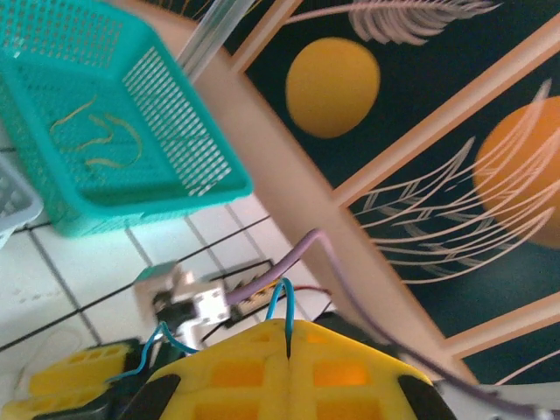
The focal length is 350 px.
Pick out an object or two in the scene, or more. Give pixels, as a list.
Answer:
- thin blue-green cable (290,308)

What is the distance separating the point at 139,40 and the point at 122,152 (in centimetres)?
19.5

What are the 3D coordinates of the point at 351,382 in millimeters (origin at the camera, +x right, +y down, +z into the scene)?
(15, 35, 71)

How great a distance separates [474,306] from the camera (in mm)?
609

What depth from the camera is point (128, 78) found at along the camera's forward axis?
22.39 inches

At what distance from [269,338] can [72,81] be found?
1.853 ft

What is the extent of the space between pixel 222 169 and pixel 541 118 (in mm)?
478

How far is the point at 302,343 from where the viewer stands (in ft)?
0.253

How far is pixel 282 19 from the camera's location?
65.5 centimetres

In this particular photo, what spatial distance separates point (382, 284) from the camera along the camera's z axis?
674 millimetres

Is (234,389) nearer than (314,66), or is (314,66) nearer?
(234,389)

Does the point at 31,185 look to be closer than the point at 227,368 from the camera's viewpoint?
No

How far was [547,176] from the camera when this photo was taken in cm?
52.1

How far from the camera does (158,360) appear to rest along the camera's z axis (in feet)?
0.754

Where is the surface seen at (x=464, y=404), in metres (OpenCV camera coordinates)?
(0.126, 0.131, 0.233)

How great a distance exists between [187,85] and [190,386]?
53.2 cm

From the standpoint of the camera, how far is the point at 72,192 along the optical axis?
28.8 centimetres
